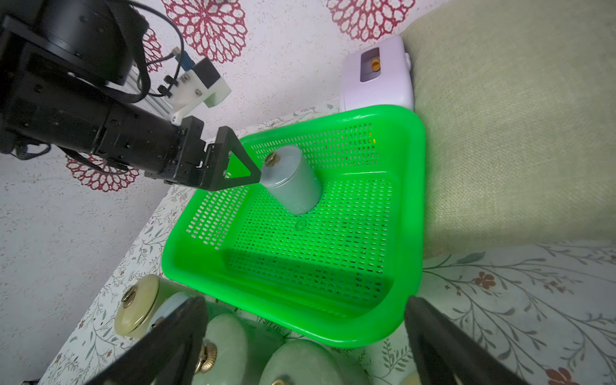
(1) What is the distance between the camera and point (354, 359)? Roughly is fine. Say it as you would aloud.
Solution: Twenty-three centimetres.
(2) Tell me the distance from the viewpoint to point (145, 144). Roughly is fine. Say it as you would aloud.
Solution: Twenty-one centimetres.
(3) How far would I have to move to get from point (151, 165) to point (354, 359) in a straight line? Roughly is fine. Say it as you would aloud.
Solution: Twenty-nine centimetres.
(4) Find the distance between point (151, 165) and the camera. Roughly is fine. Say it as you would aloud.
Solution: Twenty-two centimetres.
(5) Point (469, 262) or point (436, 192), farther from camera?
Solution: Point (469, 262).
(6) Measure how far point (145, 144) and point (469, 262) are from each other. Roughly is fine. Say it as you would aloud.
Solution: Thirty-five centimetres.
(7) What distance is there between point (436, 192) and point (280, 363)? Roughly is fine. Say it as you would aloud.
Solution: Twenty centimetres.
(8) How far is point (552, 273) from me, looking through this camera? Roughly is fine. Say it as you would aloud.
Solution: Twenty centimetres.
